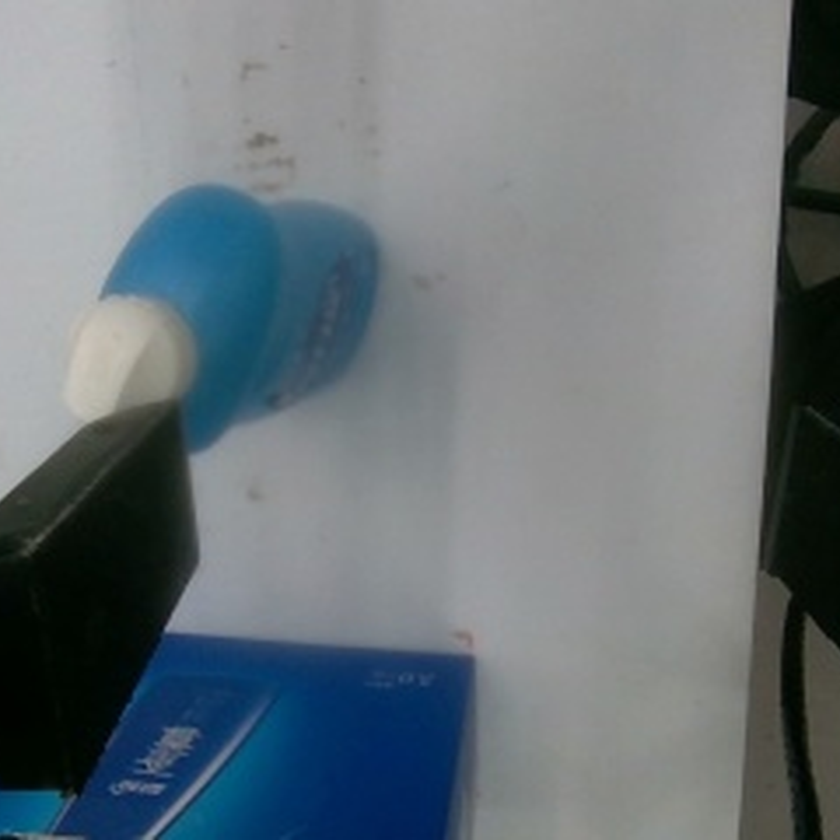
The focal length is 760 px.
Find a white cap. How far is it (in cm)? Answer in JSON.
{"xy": [131, 369], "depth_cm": 19.7}
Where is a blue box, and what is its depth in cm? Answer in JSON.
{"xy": [278, 740], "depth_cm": 34.0}
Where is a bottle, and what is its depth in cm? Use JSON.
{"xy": [222, 323], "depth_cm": 21.8}
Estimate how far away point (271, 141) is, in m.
0.37
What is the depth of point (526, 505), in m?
0.39
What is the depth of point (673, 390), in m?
0.36
